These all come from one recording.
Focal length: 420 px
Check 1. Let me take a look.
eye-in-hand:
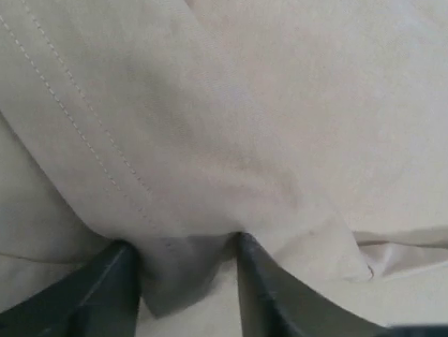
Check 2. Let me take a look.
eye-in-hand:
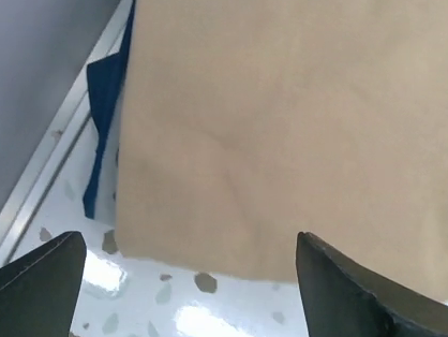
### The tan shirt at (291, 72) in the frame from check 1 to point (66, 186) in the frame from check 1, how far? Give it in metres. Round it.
Close to 0.10 metres.

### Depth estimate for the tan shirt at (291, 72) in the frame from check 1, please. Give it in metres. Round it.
Approximately 0.17 metres.

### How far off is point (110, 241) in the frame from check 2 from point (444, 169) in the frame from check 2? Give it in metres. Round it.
Around 0.23 metres, point to point.

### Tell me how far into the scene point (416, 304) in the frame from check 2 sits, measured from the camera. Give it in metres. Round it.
Looks like 0.08 metres.

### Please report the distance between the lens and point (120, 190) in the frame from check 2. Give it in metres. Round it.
0.26 metres or so.

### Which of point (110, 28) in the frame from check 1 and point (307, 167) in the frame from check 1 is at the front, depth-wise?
The closer one is point (110, 28) in the frame from check 1.

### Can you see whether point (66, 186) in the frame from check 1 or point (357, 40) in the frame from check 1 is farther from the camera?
Point (357, 40) in the frame from check 1 is further.

